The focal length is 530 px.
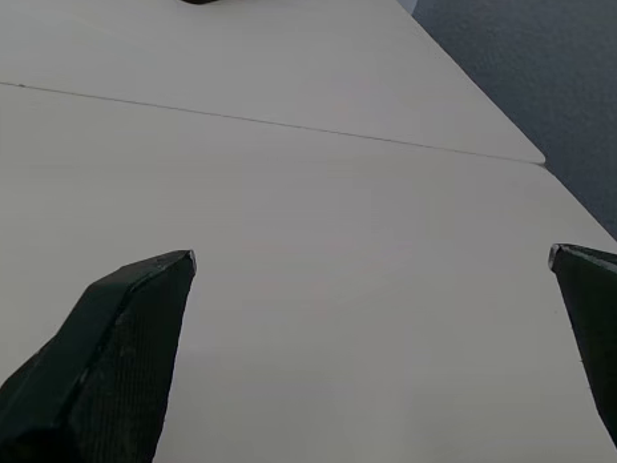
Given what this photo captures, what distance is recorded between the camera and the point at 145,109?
250 millimetres

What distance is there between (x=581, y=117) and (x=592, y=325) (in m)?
0.463

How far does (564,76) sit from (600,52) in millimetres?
41

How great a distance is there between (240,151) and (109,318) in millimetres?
179

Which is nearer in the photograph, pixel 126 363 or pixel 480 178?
pixel 126 363

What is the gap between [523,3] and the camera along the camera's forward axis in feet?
1.763

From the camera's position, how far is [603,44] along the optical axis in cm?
45.7

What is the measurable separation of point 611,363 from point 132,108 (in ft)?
0.744

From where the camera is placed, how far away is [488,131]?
353 mm

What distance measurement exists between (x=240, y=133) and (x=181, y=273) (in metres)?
0.168

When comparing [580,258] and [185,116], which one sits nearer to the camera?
[580,258]

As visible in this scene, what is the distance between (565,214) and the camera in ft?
0.950

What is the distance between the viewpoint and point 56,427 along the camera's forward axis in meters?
0.057

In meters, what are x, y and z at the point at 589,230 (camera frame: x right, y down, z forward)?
(0.154, 0.000, 0.281)

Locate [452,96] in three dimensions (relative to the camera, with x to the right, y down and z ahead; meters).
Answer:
(0.110, -0.103, 0.395)

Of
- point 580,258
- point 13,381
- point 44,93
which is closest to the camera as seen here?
point 13,381

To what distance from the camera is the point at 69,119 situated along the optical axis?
229 millimetres

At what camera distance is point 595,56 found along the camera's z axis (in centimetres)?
46.6

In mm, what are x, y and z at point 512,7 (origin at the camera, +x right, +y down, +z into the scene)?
(220, -242, 550)

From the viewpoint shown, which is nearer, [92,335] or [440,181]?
[92,335]

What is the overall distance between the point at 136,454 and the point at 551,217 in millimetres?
259

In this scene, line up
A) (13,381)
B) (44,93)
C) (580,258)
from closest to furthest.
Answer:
1. (13,381)
2. (580,258)
3. (44,93)

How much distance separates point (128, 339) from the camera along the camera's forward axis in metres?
0.072
